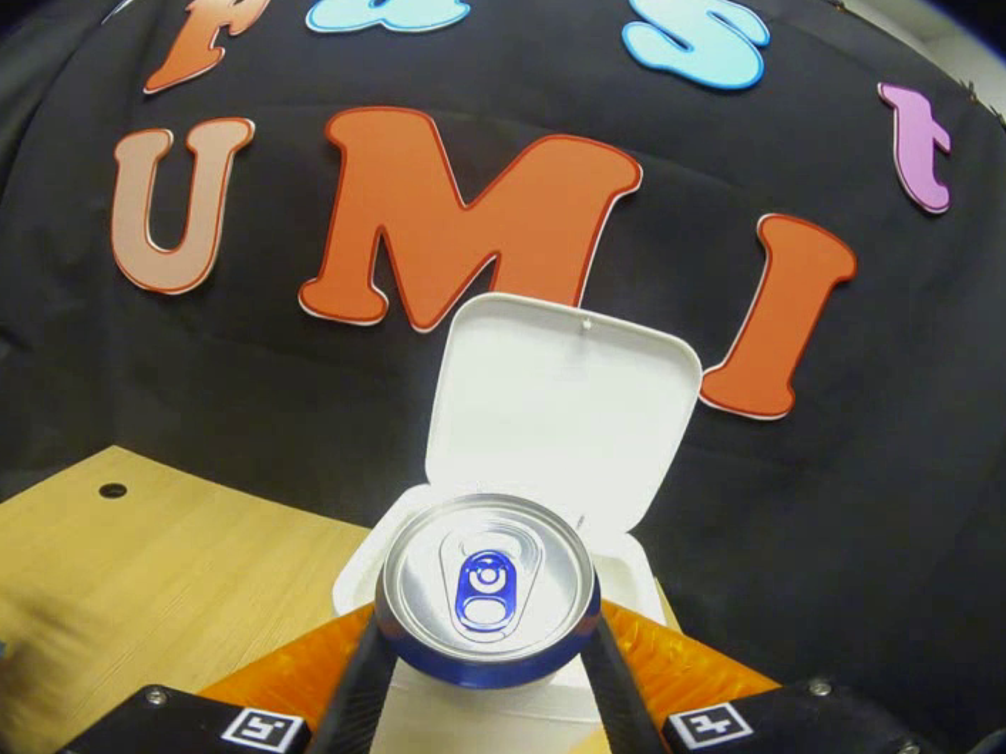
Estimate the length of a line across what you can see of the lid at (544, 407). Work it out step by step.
Actual size ≈ 19.0 cm
Opposite edges: (439, 374), (675, 449)
Size in the image = √((675 − 439)² + (449 − 374)²) = 248 px
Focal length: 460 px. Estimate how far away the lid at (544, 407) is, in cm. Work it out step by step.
Depth = focal length × actual size / size in the image = 460 × 19.0 / 248 = 35.2 cm
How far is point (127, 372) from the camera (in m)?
0.62
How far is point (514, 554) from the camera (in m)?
0.12
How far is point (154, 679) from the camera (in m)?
0.28
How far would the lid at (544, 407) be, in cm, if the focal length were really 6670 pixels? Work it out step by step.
Depth = focal length × actual size / size in the image = 6670 × 19.0 / 248 = 511.0 cm
